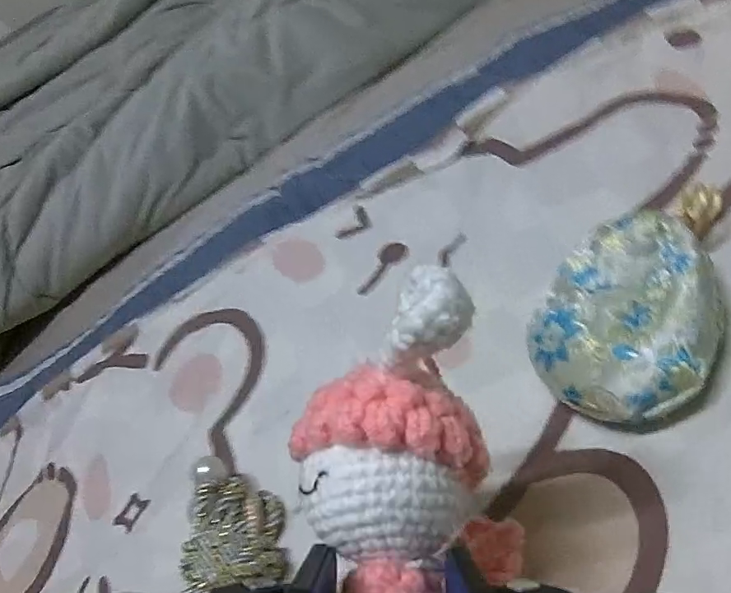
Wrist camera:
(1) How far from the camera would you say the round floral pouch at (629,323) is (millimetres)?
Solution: roughly 225 millimetres
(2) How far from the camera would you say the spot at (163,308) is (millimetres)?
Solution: roughly 443 millimetres
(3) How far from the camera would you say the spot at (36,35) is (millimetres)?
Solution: roughly 825 millimetres
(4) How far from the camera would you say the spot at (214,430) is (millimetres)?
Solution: roughly 351 millimetres
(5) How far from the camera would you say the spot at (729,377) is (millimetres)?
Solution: roughly 212 millimetres
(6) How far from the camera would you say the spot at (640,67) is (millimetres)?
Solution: roughly 343 millimetres
